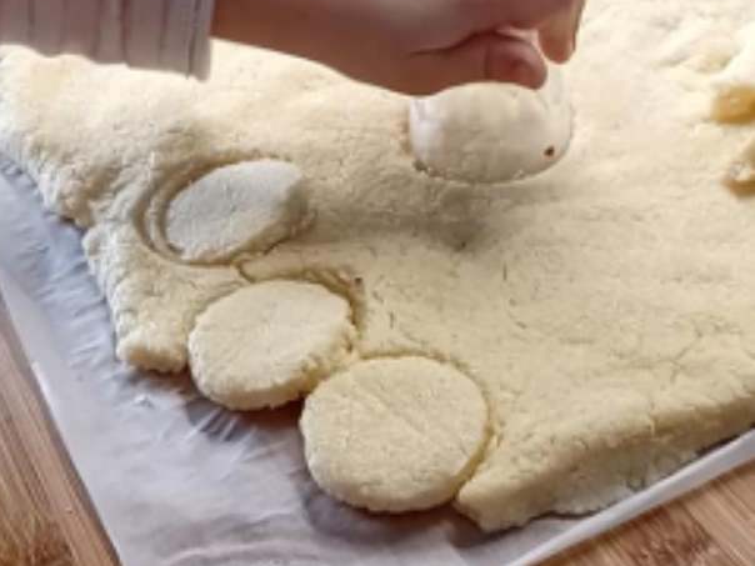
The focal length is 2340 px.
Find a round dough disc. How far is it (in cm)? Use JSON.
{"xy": [395, 432], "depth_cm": 74.6}
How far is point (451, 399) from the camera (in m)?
0.753
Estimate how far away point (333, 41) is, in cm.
82.2
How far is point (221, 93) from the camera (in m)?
0.878
